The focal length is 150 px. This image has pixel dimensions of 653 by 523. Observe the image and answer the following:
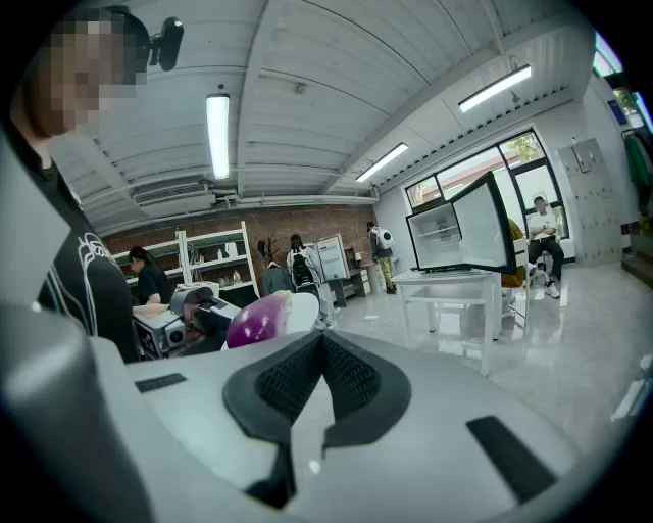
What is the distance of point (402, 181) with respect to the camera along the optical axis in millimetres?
3750

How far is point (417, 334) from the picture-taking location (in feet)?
5.104

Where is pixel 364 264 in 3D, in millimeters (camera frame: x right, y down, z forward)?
(1112, 223, 4234)

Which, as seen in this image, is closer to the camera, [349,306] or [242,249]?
[242,249]

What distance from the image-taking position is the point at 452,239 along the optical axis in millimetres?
1064

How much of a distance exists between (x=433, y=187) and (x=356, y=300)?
3.556 metres

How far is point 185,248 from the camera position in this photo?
187.3cm

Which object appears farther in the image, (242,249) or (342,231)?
(342,231)

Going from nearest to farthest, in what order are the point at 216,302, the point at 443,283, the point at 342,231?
1. the point at 216,302
2. the point at 443,283
3. the point at 342,231

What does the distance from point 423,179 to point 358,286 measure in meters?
3.406

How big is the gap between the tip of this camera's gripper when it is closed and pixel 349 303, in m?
3.574

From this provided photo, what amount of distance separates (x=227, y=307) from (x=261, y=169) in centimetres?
253.3

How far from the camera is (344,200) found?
3.811 meters

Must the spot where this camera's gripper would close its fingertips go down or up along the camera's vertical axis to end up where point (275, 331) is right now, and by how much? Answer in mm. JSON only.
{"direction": "down", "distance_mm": 23}

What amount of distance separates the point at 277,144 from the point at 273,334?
8.770 feet

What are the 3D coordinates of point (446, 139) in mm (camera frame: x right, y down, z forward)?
(2574, -2475, 2284)

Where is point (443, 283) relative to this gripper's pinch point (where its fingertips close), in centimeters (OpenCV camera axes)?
(83.8, 14.0, 81.4)

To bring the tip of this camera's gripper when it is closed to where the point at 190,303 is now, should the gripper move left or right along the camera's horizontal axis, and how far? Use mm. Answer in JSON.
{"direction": "left", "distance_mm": 209}

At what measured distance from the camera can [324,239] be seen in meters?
2.913

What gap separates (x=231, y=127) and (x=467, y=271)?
2.815 m

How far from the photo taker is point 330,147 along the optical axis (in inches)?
93.39

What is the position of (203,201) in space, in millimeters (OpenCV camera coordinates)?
(-2150, -962, 2233)

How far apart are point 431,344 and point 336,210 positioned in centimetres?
367.6

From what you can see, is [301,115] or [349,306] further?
[349,306]

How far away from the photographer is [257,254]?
2.993m

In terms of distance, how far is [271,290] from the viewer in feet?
8.142

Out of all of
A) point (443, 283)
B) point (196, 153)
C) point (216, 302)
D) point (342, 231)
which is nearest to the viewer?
point (216, 302)
